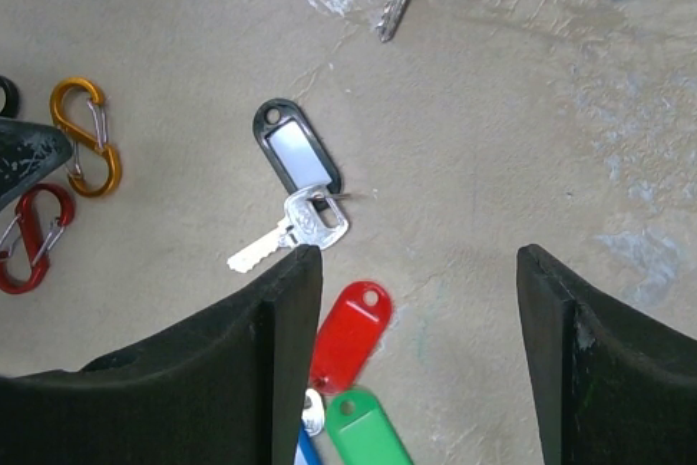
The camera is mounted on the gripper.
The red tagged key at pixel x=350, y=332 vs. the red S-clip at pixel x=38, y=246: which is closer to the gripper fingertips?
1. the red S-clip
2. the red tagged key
2. the red tagged key
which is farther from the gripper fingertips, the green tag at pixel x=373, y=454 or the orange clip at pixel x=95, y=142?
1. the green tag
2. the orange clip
2. the orange clip
